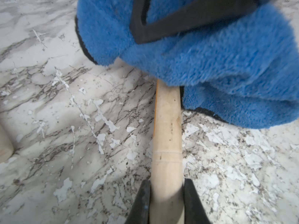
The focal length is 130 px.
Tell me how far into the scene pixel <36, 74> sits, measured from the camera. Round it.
approximately 17 cm
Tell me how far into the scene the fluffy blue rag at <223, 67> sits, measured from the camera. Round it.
approximately 6 cm
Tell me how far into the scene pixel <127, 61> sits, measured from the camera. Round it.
approximately 10 cm
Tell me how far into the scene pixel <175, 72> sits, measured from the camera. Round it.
approximately 7 cm
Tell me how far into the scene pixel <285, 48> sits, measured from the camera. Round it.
approximately 5 cm
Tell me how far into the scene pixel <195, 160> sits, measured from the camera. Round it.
approximately 12 cm
